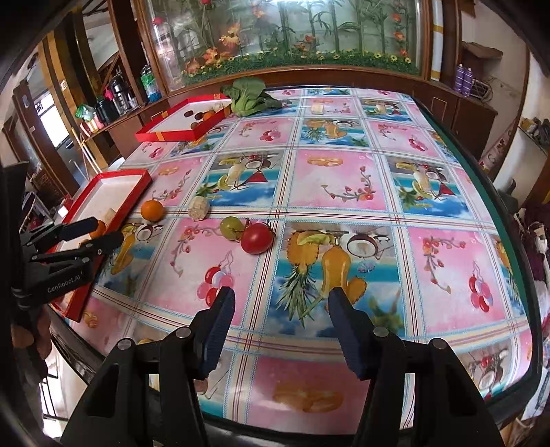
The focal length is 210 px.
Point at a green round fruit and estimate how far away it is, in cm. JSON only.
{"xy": [232, 228], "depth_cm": 21.8}
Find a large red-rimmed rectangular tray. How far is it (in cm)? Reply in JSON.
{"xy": [117, 189], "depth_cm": 34.2}
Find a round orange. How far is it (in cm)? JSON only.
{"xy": [151, 210], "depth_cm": 25.5}
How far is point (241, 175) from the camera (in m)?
0.31
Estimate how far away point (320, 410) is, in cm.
11.9
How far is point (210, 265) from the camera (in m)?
0.22
